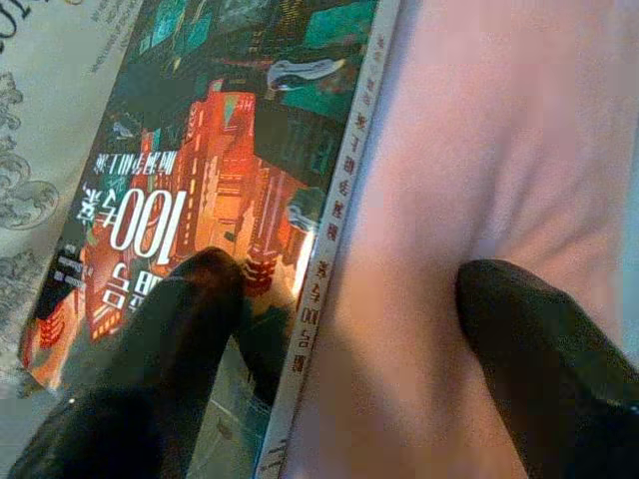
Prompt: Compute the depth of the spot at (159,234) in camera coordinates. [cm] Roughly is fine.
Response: roughly 13 cm

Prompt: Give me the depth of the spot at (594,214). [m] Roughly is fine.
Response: roughly 0.11 m

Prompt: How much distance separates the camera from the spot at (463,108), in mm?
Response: roughly 103 mm

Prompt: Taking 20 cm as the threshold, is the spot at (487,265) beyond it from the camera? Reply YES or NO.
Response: NO

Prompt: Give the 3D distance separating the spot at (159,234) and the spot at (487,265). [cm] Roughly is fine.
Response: roughly 10 cm

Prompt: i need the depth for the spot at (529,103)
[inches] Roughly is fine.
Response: roughly 4 in

